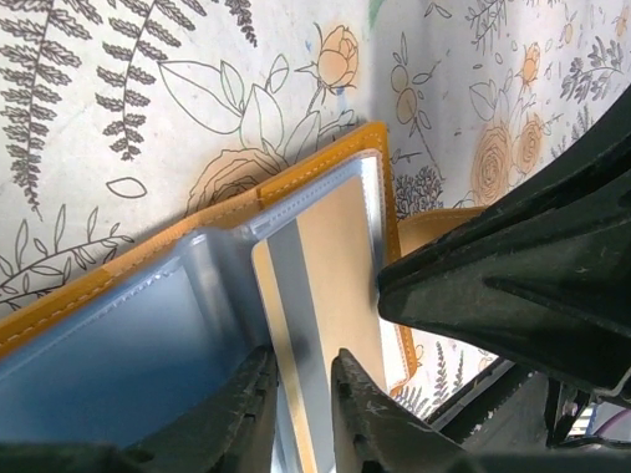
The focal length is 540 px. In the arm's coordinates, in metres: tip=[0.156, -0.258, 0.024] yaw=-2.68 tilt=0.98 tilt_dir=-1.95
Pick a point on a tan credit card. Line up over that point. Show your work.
Tan credit card: pixel (334, 262)
Where the gripper would land: (296, 357)
Offset right in the image ~ 0.017 m
Offset up in the image ~ 0.025 m
Image right, in the arm's axes = (cos(yaw), sin(yaw)) = (cos(-2.68), sin(-2.68)) = (-0.895, -0.445)
Image up, in the arm's axes = (-sin(yaw), cos(yaw)) = (0.445, -0.895)
Move = offset right * image right + offset up * image up = 0.017 * (-0.895, -0.445) + 0.025 * (0.445, -0.895) = (-0.004, -0.030) m
New position = tip + move = (0.156, -0.258) + (-0.004, -0.030) = (0.152, -0.288) m
Distance to move = sqrt((-0.004)**2 + (-0.030)**2) = 0.030 m
Already lined up (within 0.02 m)? 0.030 >= 0.02, so no
